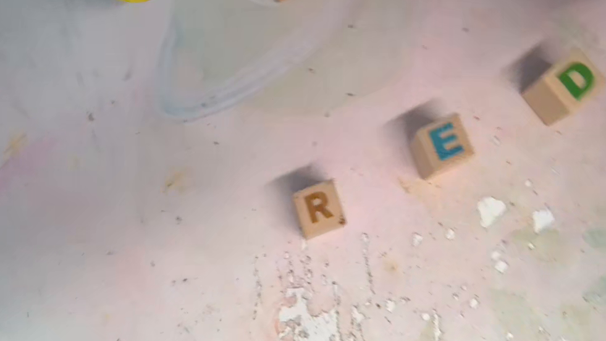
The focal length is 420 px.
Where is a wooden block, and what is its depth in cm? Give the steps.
Pixel: (317, 202)
Edges: (311, 187), (326, 231)
Size in the image = √((326 - 311)² + (231 - 187)²) = 46 px
Physical size ≈ 2.9 cm
Depth = focal length · physical size / size in the image = 420 · 2.9 / 46 = 26.5 cm
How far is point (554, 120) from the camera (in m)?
0.282
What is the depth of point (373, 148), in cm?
30.2
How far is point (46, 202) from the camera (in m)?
0.325
